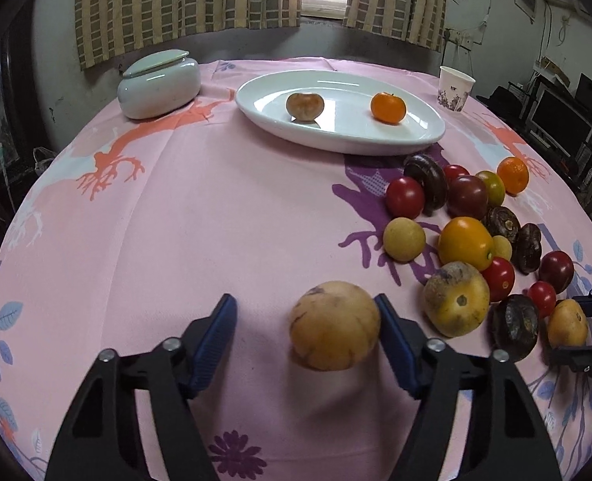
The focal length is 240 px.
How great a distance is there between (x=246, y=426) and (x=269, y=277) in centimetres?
8.2

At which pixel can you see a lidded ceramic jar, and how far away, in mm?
(157, 86), 235 mm

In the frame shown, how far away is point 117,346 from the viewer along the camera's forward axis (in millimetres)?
98

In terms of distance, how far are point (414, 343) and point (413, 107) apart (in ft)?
1.08

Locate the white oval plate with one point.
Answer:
(342, 141)

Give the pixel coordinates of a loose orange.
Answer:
(512,175)

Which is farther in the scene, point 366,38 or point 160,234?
point 366,38

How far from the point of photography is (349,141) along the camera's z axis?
0.17 metres

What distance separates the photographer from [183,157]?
200 millimetres

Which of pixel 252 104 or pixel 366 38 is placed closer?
pixel 252 104

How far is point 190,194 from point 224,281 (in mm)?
81

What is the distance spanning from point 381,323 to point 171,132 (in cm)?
27.7

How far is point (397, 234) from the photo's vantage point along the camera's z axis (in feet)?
0.44

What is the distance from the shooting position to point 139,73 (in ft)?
0.70

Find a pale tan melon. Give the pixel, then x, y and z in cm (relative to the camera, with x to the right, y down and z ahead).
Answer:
[334, 325], at (1.5, 3.4, 9.2)

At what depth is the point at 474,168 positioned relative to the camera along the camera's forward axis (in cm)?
22.8

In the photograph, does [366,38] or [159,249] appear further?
[366,38]

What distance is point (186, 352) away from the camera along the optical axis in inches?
2.95

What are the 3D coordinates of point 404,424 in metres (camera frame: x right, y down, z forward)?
(0.053, 0.092, 0.085)

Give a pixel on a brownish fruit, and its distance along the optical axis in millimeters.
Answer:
(304, 106), 221 millimeters

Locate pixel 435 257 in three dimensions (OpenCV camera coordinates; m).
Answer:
(0.096, 0.012, 0.146)

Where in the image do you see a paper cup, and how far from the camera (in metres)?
(455, 87), 0.292 metres

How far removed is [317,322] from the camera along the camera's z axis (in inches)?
3.69
